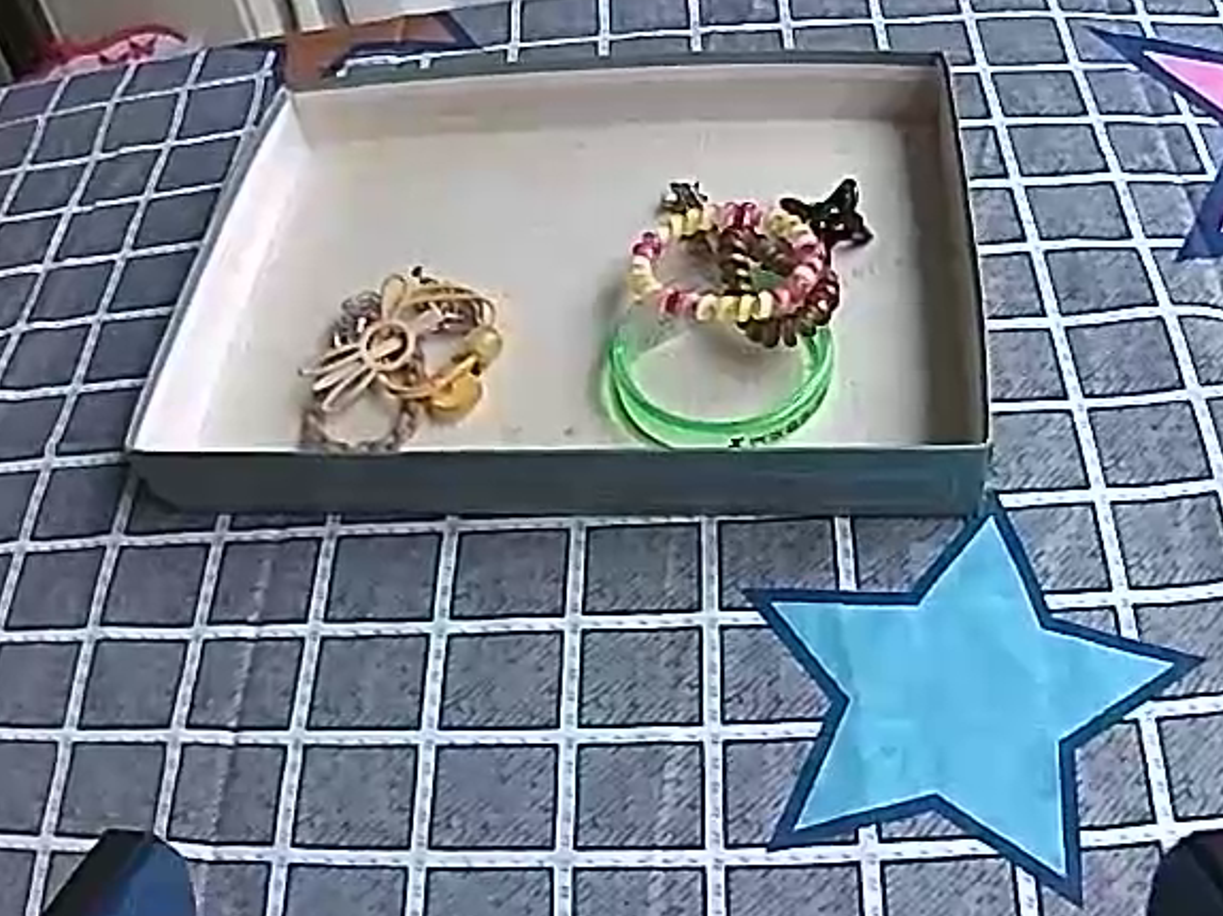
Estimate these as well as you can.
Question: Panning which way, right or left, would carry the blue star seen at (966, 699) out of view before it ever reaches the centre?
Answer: Left

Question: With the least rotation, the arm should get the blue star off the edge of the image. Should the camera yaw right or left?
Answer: Left

